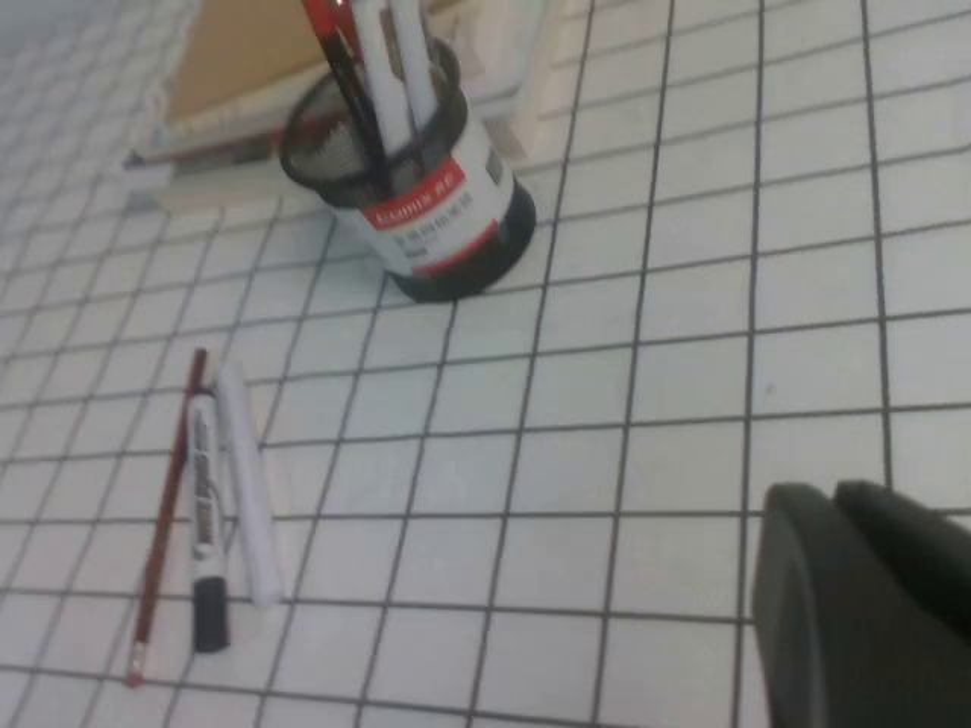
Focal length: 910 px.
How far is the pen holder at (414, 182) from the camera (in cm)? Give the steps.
True span: about 7.7 cm
Opposite edges: (338, 219), (487, 138)
Apparent span = sqrt((487 - 338)^2 + (219 - 138)^2) = 170 px
Distance from the camera = focal length * true span / apparent span = 910 * 7.7 / 170 = 41.2 cm
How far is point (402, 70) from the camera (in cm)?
39.8
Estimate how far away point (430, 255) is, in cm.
43.0
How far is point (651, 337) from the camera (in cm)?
39.5
